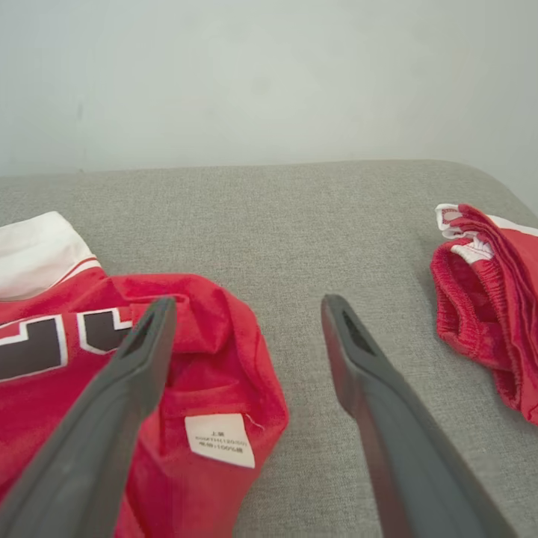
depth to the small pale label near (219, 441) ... 15.6 cm
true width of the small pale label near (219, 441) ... 2.5 cm
